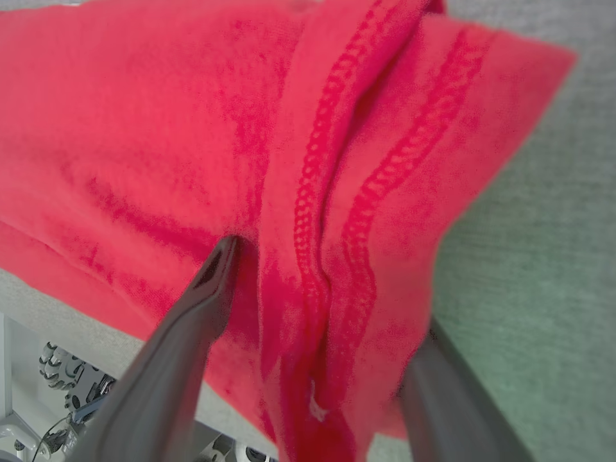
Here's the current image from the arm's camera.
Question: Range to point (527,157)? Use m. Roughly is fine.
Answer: 0.07m

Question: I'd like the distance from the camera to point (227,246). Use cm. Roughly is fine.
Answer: 10cm

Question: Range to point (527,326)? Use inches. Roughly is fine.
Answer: 3in

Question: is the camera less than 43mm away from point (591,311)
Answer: no

